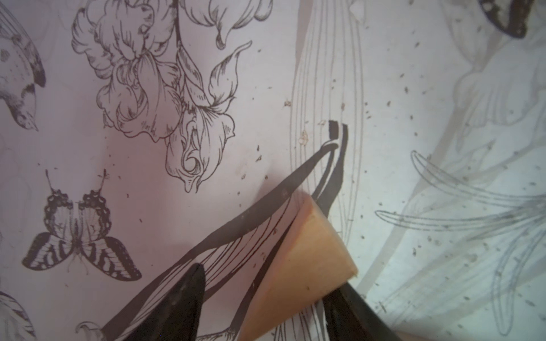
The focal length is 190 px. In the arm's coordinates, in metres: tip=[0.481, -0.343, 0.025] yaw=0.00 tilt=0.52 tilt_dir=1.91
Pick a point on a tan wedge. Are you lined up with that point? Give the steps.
Tan wedge: pixel (304, 257)
Spot straight below the gripper: (264, 275)
Gap right in the picture ≈ 0.019 m
Gap up in the picture ≈ 0.019 m
Picture right, in the arm's axes = (cos(yaw), sin(yaw)) = (cos(0.00), sin(0.00)) = (1.000, 0.000)
Picture up, in the arm's axes = (-sin(yaw), cos(yaw)) = (0.000, 1.000)
Move = gap right × picture right + gap up × picture up = 0.019 × (1.000, 0.000) + 0.019 × (0.000, 1.000) = (0.019, 0.019) m
New position = tip + move = (0.481, -0.343) + (0.019, 0.019) = (0.500, -0.324) m
Length of the move = √(0.019² + 0.019²) = 0.027 m
Lined up (within 0.02 m)? 0.027 ≥ 0.02, so no
